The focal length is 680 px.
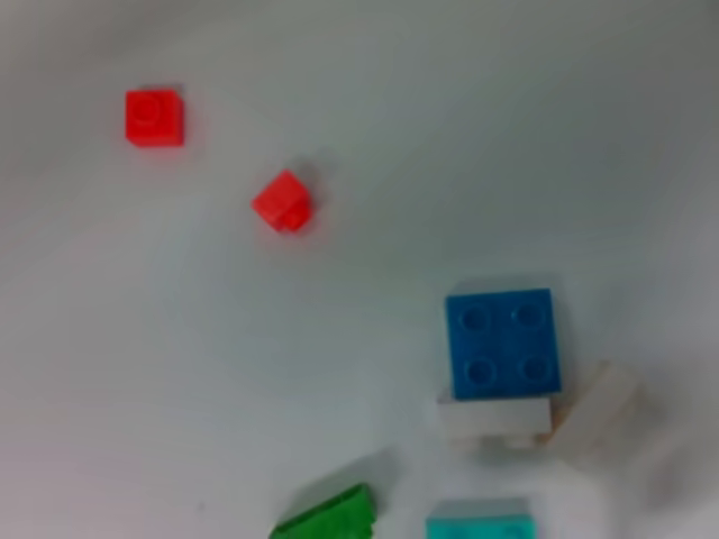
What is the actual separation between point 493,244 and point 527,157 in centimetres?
3.0

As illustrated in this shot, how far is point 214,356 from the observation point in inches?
8.38

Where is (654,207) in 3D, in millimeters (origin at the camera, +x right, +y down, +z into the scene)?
(89, -21, 213)

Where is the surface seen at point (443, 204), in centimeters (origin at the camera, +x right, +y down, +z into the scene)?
(2.4, -2.2, 21.6)

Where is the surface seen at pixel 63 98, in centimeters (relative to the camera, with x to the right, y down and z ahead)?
(-10.0, -5.8, 22.6)

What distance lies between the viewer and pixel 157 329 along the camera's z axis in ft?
0.705

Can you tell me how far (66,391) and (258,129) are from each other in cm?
10.2

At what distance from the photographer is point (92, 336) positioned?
21.5cm

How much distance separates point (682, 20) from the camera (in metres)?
0.220

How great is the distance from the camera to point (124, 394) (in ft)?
0.697

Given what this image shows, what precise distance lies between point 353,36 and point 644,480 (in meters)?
0.165

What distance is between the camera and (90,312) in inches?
8.52

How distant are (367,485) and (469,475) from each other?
30 millimetres

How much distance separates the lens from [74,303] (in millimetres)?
217

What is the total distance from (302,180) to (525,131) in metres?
0.073

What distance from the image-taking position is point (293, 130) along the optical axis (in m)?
0.221

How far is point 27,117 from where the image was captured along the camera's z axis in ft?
0.741

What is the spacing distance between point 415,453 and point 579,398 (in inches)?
2.00
